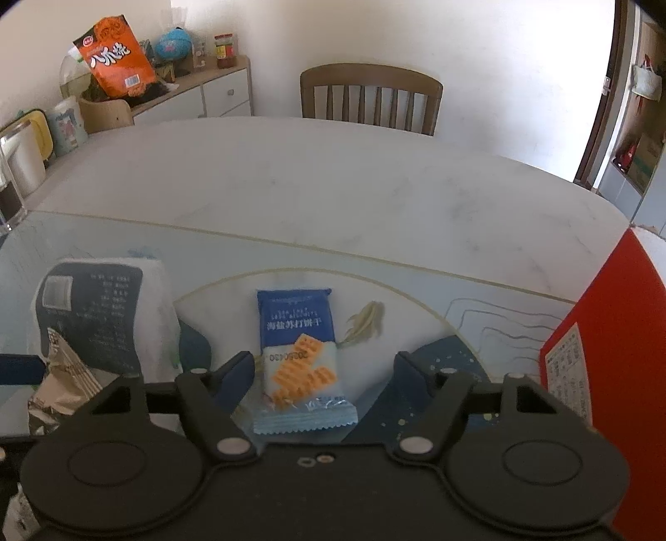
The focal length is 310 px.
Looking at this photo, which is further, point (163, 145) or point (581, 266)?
point (163, 145)

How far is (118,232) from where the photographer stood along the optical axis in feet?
0.84

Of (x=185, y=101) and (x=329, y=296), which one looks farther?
(x=185, y=101)

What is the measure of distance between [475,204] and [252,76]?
104.4cm

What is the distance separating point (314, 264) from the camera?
0.23m

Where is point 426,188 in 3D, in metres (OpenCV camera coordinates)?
(0.105, -0.101, 0.303)

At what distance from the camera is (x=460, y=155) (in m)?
0.37

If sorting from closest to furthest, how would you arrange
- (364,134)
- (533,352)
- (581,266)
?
(533,352)
(581,266)
(364,134)

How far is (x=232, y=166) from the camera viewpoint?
13.14 inches

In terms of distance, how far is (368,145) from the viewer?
37.4 cm

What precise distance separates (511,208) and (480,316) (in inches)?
6.74

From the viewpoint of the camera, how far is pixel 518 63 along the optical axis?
65.7 centimetres

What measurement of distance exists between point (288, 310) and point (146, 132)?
0.52 meters

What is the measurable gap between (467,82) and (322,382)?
3.462 feet

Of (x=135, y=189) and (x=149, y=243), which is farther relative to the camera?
(x=135, y=189)

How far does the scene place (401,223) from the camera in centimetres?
26.1

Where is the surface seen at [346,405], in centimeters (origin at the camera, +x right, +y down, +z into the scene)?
(1.0, 6.0, 14.6)

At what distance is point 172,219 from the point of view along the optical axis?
0.27 meters

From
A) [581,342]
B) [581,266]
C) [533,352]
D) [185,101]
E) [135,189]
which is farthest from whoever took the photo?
[185,101]

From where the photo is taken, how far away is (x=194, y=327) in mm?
187

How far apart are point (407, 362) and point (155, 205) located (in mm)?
293

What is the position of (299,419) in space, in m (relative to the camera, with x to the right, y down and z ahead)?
(-0.013, 0.065, 0.141)

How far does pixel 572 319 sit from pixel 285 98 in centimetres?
114.5
